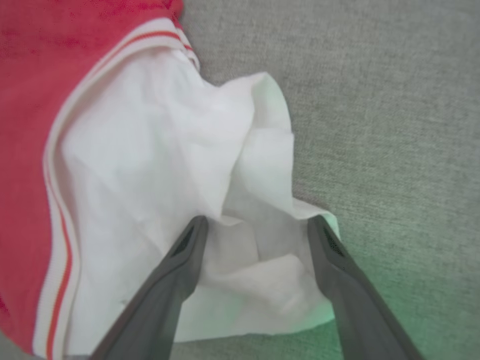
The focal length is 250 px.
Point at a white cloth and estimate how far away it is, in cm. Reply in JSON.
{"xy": [176, 148], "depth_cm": 10.1}
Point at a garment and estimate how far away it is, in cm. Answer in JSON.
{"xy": [94, 148], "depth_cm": 10.5}
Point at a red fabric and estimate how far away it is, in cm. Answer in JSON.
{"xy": [3, 84], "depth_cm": 11.9}
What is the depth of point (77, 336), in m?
0.104
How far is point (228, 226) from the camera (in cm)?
10.1
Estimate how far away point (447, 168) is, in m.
0.097
